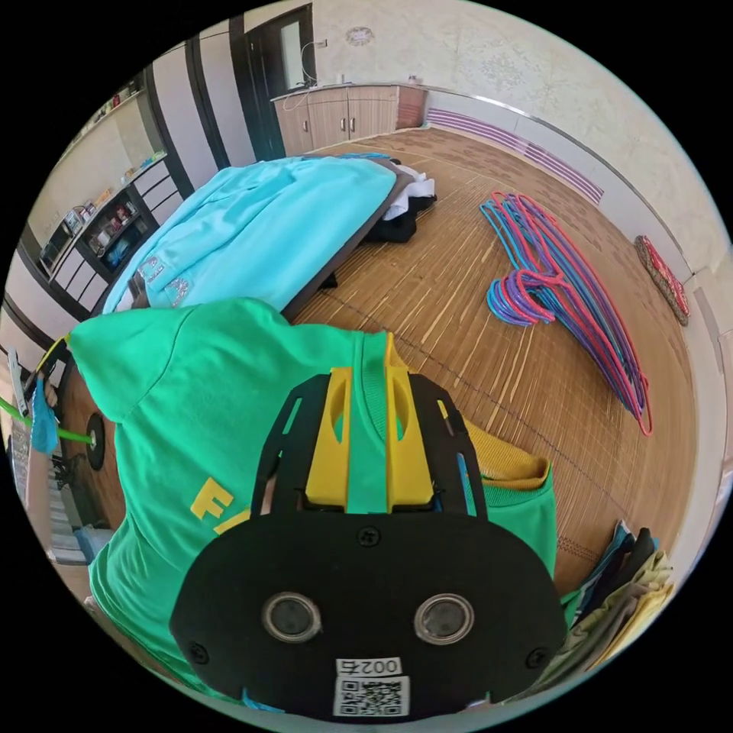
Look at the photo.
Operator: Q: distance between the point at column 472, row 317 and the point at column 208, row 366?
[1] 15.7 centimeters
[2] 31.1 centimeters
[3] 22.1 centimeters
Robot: [2] 31.1 centimeters
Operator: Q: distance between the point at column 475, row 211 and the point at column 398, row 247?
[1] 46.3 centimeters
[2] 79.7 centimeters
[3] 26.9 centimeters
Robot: [3] 26.9 centimeters
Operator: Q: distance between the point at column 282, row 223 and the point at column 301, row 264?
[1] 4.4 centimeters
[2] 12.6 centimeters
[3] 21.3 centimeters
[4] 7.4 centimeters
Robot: [4] 7.4 centimeters
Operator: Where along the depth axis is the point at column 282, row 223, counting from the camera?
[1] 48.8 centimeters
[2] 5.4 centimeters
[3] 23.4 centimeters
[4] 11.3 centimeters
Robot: [3] 23.4 centimeters
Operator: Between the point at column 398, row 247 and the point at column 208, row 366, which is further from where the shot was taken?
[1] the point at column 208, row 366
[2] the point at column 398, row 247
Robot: [2] the point at column 398, row 247
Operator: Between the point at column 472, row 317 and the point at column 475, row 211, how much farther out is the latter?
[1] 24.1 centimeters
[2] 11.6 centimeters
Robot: [2] 11.6 centimeters
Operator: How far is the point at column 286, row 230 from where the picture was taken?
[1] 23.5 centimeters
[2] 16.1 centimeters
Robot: [1] 23.5 centimeters
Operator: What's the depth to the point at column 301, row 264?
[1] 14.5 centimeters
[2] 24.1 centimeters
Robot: [2] 24.1 centimeters
